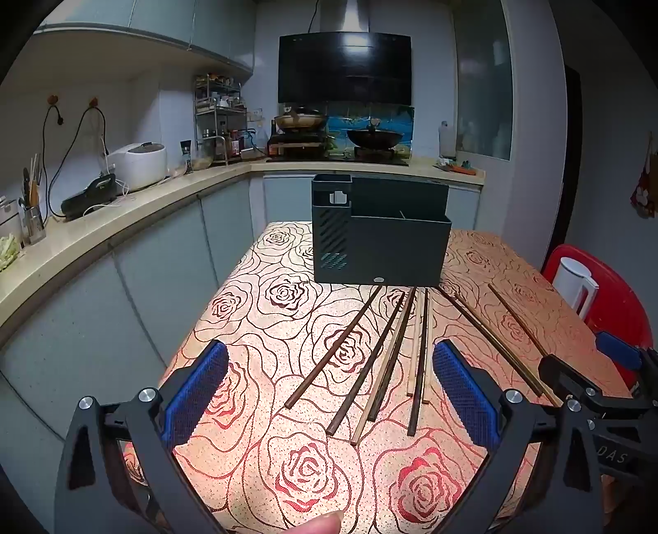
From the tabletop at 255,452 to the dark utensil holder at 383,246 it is 31.3 cm.
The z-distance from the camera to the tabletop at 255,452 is 17.3 cm.
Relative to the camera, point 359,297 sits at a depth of 37.6 cm.
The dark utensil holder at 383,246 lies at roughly 37.1 cm from the camera.
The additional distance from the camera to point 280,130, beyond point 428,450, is 124.9 cm.
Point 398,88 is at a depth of 123.0 cm.
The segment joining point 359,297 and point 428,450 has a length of 24.2 cm.
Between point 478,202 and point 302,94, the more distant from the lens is point 302,94.
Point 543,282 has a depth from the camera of 40.4 cm.
